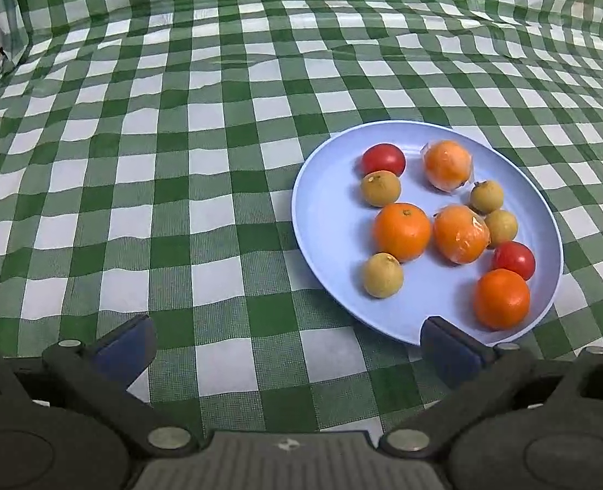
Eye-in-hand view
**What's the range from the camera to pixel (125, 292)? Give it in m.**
Its depth is about 0.243m.

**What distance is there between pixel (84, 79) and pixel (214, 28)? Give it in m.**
Somewhere around 0.173m.

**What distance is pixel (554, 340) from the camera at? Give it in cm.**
About 23.7cm from the camera.

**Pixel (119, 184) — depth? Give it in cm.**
I'd estimate 29.9cm.

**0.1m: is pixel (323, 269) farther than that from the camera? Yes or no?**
yes

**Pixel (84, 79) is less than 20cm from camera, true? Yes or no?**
no

